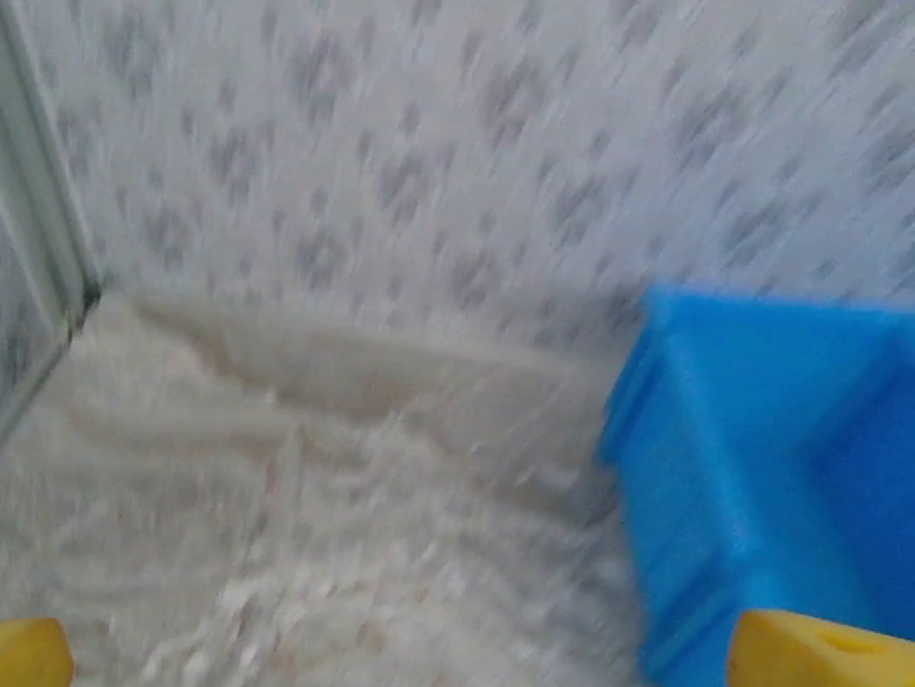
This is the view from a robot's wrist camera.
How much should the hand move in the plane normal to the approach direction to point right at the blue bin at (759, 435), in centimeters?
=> Aligning the claw with the blue bin at (759, 435) in the gripper's own frame takes 23.6 cm right and 12.8 cm down.
